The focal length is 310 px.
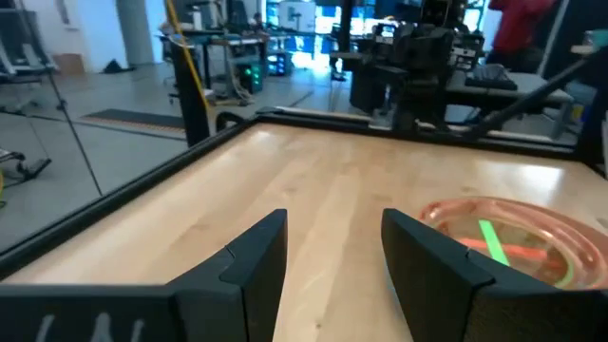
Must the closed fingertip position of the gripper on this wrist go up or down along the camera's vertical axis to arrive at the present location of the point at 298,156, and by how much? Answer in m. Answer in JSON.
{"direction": "up", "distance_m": 0.054}

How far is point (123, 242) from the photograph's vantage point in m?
0.35

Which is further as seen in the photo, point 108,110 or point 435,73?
point 108,110

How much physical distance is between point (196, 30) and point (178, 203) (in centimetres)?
467.6

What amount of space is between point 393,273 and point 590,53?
76.0 centimetres

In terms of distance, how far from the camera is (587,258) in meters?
0.27

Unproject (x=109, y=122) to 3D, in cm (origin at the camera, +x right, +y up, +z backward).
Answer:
(-235.6, 62.6, -365.0)

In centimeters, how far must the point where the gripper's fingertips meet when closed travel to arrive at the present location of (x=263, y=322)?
4.4

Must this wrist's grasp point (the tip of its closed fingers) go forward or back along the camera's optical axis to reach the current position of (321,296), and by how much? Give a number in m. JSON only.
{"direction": "forward", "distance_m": 0.180}

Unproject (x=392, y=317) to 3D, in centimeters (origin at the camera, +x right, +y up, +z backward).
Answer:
(7.7, -12.7, -27.1)

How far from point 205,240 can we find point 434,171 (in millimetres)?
412

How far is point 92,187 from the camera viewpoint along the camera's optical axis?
2289 mm

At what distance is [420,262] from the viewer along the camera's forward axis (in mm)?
76

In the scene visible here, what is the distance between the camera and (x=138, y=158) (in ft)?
9.10

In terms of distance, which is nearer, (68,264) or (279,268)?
(279,268)

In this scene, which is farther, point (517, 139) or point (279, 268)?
point (517, 139)

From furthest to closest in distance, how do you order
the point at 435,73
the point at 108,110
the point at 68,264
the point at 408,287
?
1. the point at 108,110
2. the point at 435,73
3. the point at 68,264
4. the point at 408,287

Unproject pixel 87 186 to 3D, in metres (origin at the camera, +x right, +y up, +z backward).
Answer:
(-1.655, -0.093, -2.305)

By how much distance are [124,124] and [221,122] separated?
3.46 meters

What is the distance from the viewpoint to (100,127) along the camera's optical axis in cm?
346.6

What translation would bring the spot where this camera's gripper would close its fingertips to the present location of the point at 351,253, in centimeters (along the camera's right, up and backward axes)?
(4.0, -7.0, -23.8)

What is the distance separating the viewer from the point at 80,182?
236.1 cm

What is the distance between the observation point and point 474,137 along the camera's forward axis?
0.68 m

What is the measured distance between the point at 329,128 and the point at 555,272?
1.833 feet

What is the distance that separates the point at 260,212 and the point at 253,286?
1.166 ft

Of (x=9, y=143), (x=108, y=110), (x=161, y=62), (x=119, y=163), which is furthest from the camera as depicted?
(x=161, y=62)

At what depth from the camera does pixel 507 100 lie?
3.174ft
